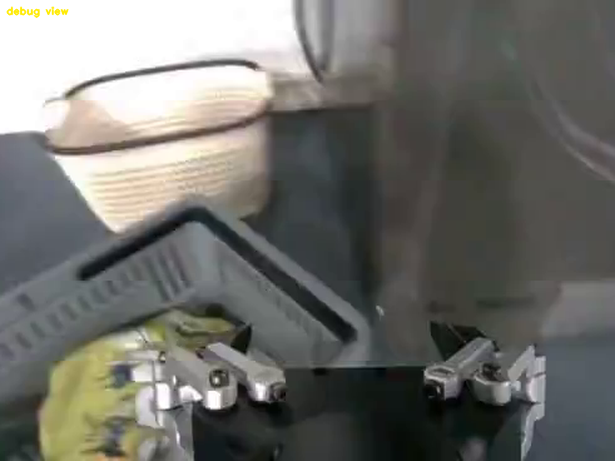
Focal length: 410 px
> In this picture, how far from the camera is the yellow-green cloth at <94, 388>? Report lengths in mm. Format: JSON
{"value_mm": 455}
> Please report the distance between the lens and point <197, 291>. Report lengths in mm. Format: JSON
{"value_mm": 597}
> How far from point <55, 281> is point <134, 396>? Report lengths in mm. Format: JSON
{"value_mm": 162}
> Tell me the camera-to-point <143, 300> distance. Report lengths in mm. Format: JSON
{"value_mm": 555}
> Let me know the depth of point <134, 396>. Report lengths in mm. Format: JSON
{"value_mm": 445}
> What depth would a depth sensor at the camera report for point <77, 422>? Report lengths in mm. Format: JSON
{"value_mm": 434}
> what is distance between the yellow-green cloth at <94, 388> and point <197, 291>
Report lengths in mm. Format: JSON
{"value_mm": 181}
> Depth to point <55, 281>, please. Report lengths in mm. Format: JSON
{"value_mm": 482}
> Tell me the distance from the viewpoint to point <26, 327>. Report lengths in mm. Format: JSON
{"value_mm": 481}
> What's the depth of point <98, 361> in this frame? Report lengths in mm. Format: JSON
{"value_mm": 480}
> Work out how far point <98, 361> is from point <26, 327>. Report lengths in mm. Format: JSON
{"value_mm": 90}
